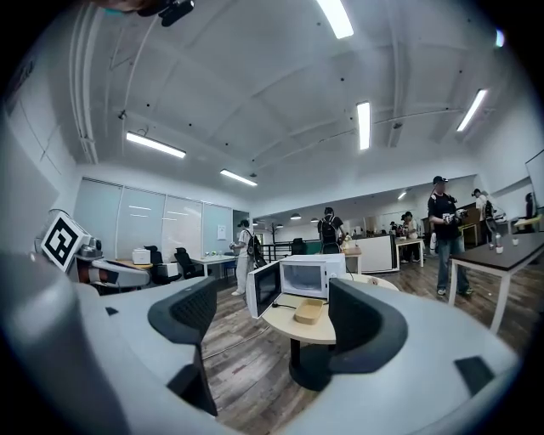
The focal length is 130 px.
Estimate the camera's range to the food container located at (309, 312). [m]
0.57 meters.
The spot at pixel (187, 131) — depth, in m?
Close to 2.46 meters.
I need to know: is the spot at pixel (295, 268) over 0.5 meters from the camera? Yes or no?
yes
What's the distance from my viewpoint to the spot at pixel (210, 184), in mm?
The camera is 4023 millimeters from the spot at pixel (210, 184).
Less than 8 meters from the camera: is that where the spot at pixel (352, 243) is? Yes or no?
yes
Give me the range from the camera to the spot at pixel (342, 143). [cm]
Its depth is about 313 centimeters.
